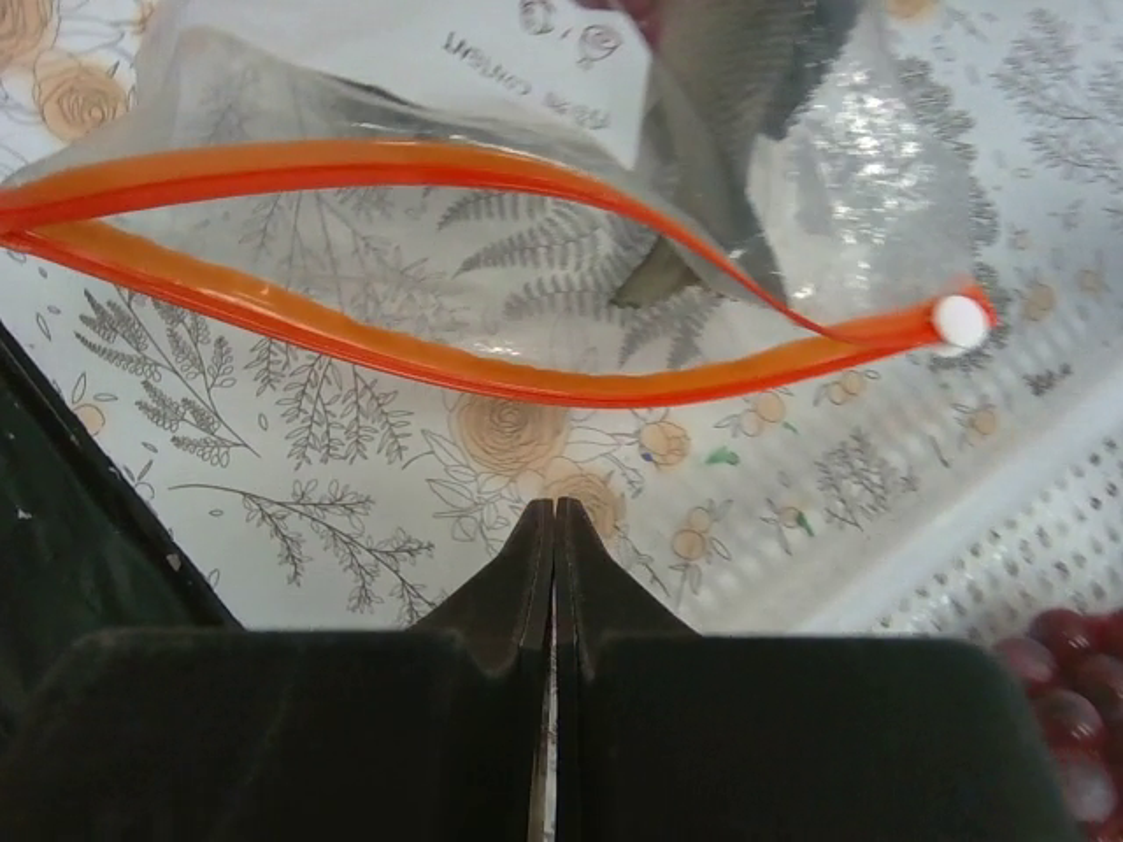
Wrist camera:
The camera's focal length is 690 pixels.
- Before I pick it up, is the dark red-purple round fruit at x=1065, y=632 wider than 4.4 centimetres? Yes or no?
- no
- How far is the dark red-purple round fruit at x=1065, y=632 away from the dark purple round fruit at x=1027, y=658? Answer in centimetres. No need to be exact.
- approx. 2 centimetres
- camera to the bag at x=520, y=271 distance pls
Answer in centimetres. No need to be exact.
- approx. 25 centimetres
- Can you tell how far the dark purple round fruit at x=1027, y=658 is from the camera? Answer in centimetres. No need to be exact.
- approx. 24 centimetres
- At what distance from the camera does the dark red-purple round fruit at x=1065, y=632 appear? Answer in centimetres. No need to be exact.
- approx. 24 centimetres
